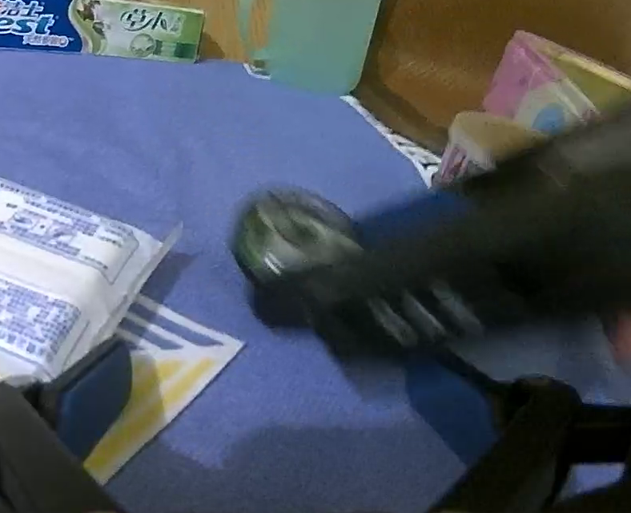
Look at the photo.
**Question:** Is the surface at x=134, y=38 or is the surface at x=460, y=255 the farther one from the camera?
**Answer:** the surface at x=134, y=38

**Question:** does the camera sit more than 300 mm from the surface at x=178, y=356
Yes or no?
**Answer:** no

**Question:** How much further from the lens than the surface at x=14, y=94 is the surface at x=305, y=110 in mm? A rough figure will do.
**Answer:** about 93 mm

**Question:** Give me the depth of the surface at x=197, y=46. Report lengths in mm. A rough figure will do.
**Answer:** about 384 mm

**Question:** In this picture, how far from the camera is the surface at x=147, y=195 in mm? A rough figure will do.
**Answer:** about 234 mm

